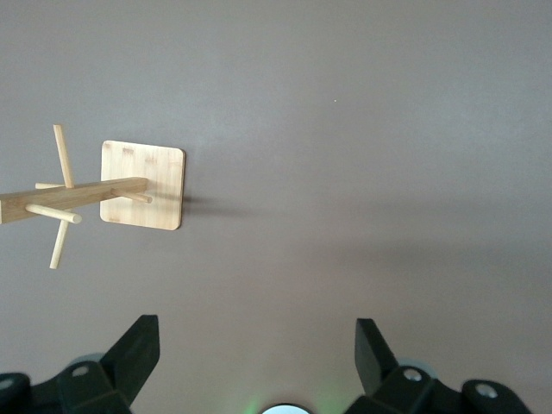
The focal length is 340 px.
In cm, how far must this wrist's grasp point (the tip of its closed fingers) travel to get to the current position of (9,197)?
32.7

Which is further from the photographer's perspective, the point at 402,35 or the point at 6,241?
the point at 6,241

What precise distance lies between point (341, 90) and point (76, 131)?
0.52 meters

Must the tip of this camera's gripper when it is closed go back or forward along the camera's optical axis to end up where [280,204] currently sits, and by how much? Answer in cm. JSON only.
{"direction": "forward", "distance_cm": 48.5}

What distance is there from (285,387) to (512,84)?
28.93 inches

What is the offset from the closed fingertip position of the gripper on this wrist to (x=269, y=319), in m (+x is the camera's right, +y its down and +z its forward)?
(-0.009, 0.162, 0.523)

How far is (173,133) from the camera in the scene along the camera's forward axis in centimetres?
63.9

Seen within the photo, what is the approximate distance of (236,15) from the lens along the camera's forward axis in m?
0.60

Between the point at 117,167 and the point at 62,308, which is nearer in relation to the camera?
the point at 117,167

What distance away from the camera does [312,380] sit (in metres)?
0.70

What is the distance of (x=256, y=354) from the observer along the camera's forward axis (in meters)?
0.70

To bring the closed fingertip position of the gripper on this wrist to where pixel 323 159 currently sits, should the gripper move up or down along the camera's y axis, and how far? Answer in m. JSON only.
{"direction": "up", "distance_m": 0.158}

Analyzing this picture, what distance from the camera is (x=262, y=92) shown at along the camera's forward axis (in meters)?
0.62

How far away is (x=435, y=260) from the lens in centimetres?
64.9

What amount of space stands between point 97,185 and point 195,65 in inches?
11.44

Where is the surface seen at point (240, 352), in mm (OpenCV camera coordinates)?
(-81, 298, 702)

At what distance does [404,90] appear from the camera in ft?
1.98

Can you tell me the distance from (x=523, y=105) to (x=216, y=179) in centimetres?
58.0

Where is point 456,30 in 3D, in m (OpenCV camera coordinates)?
(0.314, -0.318, 0.584)

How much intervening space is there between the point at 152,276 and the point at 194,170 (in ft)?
0.78

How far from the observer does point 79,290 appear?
700 millimetres

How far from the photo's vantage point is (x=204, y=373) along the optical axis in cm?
71.4

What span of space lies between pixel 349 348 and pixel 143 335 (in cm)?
63.3

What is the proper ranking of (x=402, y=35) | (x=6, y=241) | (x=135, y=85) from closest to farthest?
(x=402, y=35) < (x=135, y=85) < (x=6, y=241)

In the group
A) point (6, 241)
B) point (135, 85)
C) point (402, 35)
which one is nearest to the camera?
point (402, 35)

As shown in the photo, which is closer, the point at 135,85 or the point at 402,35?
the point at 402,35

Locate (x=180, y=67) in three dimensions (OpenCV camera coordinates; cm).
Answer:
(-18.3, -26.7, 62.0)
